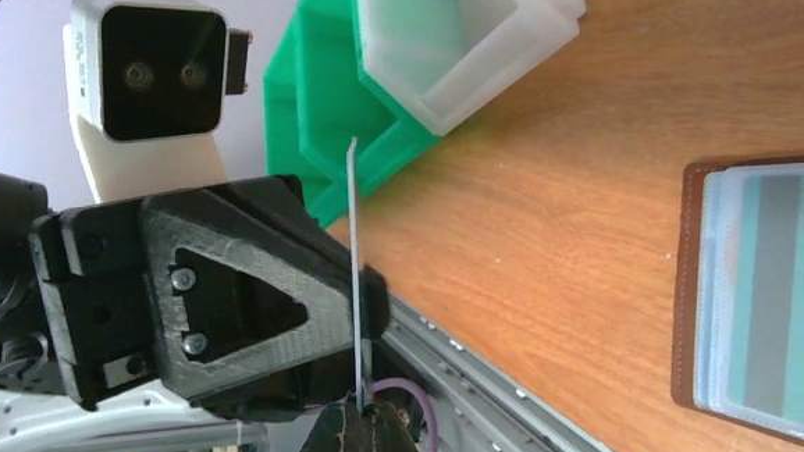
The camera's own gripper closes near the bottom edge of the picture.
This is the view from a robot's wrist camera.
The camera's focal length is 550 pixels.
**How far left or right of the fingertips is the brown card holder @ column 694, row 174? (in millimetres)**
141 millimetres right.

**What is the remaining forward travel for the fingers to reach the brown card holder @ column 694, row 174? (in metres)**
0.147 metres.

